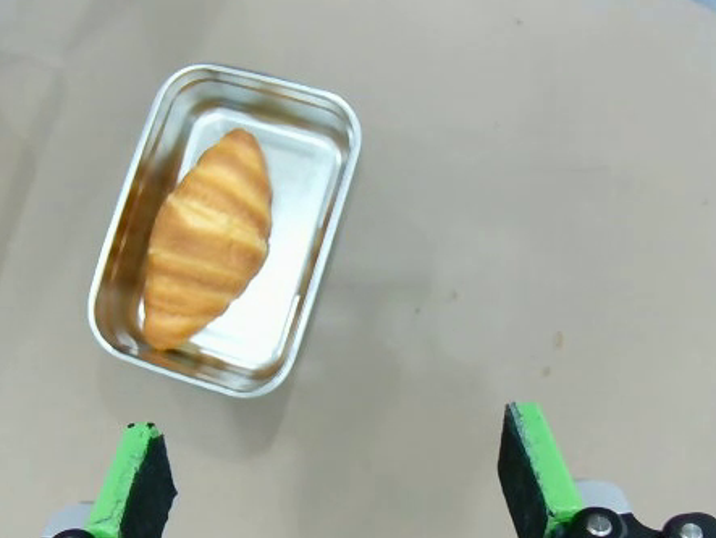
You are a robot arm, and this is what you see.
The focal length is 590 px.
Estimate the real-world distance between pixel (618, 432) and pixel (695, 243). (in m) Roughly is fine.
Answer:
Approximately 0.15 m.
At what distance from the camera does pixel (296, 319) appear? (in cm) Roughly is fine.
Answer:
Looks like 37 cm.
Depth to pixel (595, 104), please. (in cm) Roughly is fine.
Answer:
About 40 cm from the camera.
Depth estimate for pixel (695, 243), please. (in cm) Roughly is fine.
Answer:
It's roughly 39 cm from the lens.
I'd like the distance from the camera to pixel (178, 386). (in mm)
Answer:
Close to 373 mm.
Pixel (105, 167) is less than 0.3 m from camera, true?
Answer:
Nope.
